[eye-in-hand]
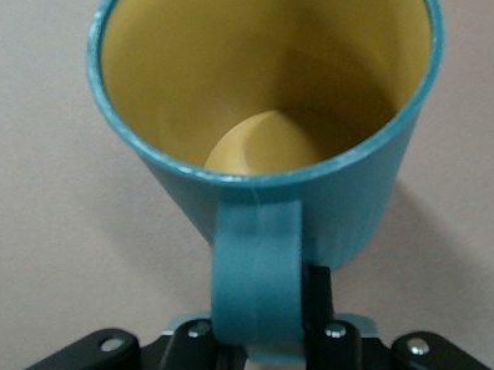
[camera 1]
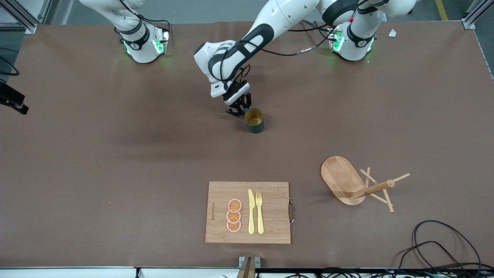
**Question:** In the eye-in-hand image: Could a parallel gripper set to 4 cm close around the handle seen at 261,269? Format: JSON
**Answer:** {"answer": true}

